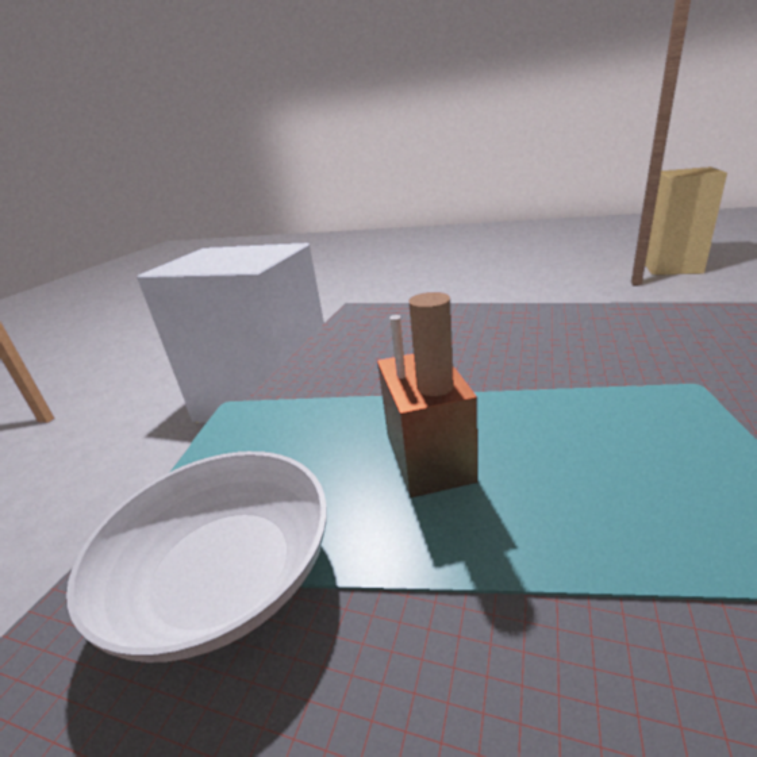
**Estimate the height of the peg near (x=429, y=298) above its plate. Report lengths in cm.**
approx. 6.2 centimetres

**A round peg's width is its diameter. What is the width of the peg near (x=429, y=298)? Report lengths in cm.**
approx. 2.5 centimetres

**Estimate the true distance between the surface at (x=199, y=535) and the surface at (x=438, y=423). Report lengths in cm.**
approx. 17.5 centimetres

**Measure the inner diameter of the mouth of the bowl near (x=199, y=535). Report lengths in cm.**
approx. 13.6 centimetres

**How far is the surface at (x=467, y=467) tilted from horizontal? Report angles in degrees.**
approx. 90°

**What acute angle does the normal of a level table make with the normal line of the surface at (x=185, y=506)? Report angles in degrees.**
approx. 40°

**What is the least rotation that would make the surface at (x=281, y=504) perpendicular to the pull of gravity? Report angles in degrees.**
approx. 35°

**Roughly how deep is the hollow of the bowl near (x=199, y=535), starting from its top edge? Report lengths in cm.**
approx. 3.1 centimetres

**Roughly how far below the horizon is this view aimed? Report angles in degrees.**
approx. 29°

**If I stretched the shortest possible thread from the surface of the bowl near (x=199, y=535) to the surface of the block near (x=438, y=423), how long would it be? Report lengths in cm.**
approx. 5.8 centimetres

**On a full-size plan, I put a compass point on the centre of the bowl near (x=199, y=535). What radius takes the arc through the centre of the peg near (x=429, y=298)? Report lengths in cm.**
approx. 16.4 centimetres

